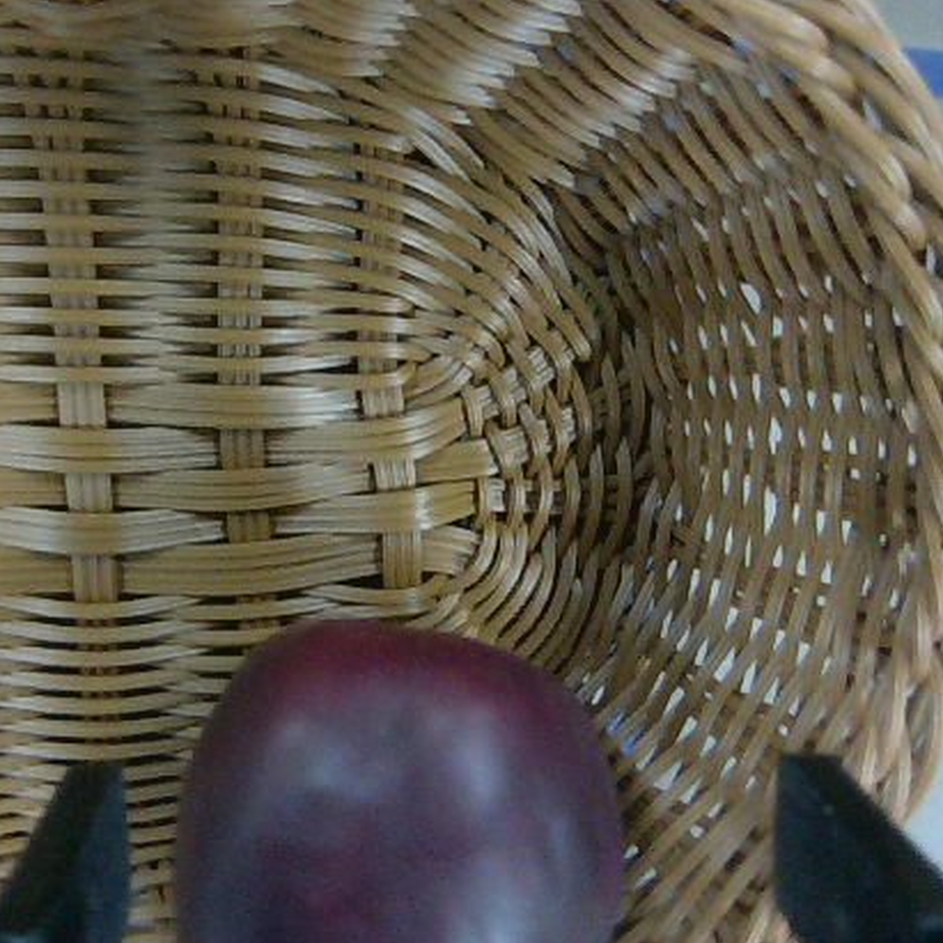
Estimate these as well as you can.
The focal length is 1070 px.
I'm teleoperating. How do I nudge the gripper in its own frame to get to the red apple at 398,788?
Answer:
left by 0.6 centimeters; down by 0.7 centimeters; forward by 1.3 centimeters
